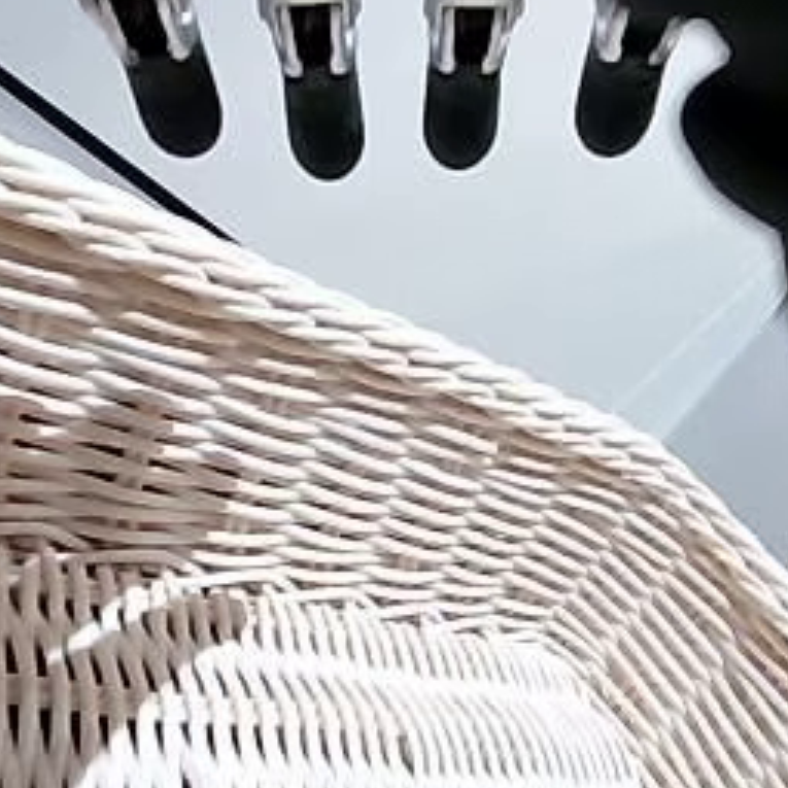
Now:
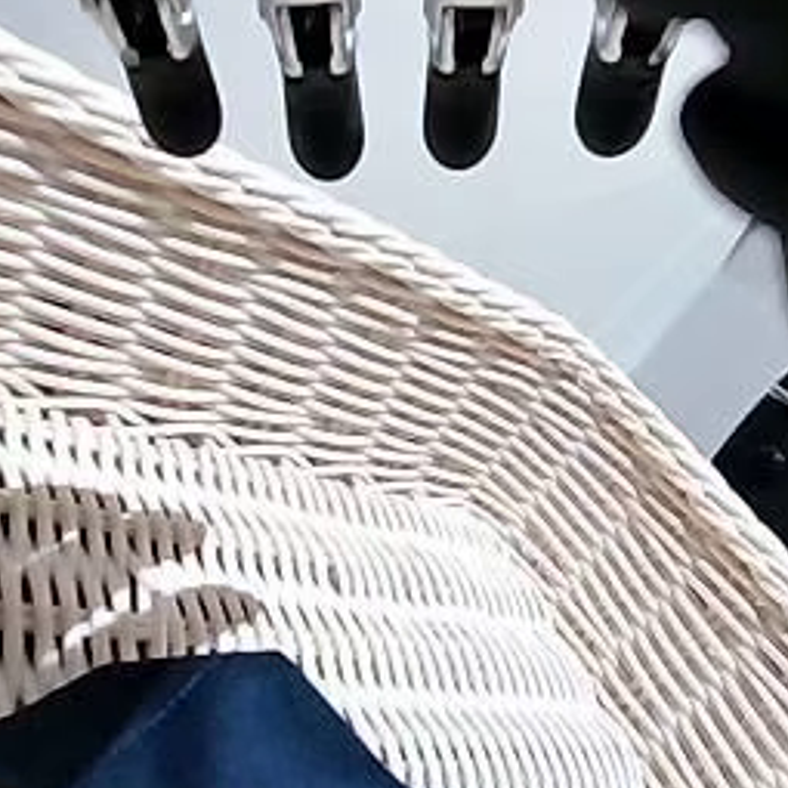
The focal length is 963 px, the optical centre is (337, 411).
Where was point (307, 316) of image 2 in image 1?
[377, 449]
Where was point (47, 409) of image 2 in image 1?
[94, 565]
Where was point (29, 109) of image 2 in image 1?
[87, 250]
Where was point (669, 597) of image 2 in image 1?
[774, 762]
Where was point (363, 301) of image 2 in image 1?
[438, 430]
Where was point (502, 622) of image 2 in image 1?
out of view
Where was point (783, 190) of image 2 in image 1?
on the gripper
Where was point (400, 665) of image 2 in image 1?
out of view
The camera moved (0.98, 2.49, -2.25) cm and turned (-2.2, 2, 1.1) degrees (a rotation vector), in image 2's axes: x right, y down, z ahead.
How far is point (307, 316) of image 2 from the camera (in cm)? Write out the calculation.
In image 1: (377, 449)
Lens distortion: small
With the camera's turn undone = (377, 449) rotated by (2.2, -2, -1.1) degrees = (344, 412)
Shift in y = 412 - 316 = 96 px
Pixels from centre = 412 - 411 = 1 px
Depth = (focal length · move down - pixels from centre · move ahead) / shift = (963 · 2.49 - 1 · (-2.25)) / 96 = (2397.87 - (-2.25)) / 96 = 2400.12 / 96 = 25.0 cm
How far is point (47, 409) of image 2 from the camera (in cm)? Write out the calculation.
In image 1: (94, 565)
Lens distortion: small
With the camera's turn undone = (94, 565) rotated by (2.2, -2, -1.1) degrees = (62, 534)
Shift in y = 534 - 409 = 125 px
Pixels from centre = 534 - 411 = 123 px
Depth = (focal length · move down - pixels from centre · move ahead) / shift = (963 · 2.49 - 123 · (-2.25)) / 125 = (2397.87 - (-276.75)) / 125 = 2674.62 / 125 = 21.4 cm
